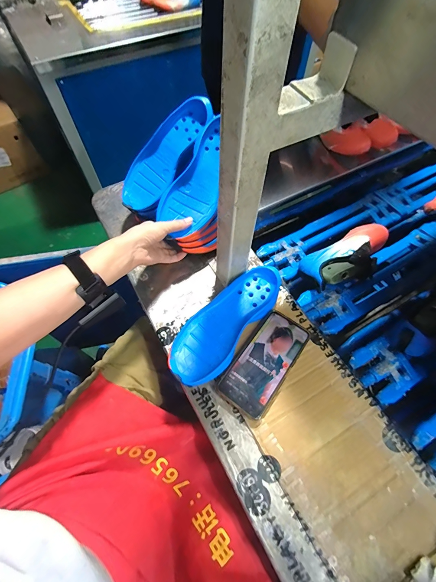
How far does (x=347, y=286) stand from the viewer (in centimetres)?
55.6

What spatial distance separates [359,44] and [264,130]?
0.107m

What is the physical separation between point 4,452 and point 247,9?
2.807 feet

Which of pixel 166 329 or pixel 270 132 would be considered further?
pixel 166 329

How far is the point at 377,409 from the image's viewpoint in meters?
0.410

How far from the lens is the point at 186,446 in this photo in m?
0.463

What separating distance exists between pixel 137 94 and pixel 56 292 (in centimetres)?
114.5

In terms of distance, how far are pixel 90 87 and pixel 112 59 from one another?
0.131 metres

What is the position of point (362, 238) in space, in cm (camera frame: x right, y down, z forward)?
(29.7, -10.8, 57.2)

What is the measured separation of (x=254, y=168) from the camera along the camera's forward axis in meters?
0.301

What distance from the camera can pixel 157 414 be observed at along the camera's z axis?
49.8 centimetres

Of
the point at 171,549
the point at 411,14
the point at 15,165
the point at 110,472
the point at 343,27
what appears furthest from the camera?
the point at 15,165

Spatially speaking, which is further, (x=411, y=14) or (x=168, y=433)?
(x=168, y=433)

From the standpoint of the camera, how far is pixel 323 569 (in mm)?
326

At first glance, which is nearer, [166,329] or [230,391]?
[230,391]

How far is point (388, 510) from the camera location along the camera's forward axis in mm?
351

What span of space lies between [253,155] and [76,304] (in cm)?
28.0

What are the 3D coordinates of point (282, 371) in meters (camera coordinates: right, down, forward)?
(0.098, 0.122, 0.421)

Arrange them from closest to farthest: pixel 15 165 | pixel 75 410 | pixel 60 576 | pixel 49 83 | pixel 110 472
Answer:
pixel 60 576, pixel 110 472, pixel 75 410, pixel 49 83, pixel 15 165

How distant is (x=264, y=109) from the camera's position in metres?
0.249

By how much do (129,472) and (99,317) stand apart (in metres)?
0.248

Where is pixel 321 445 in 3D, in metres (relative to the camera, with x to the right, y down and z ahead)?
(0.144, 0.214, 0.385)

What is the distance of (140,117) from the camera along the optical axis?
1.227 metres
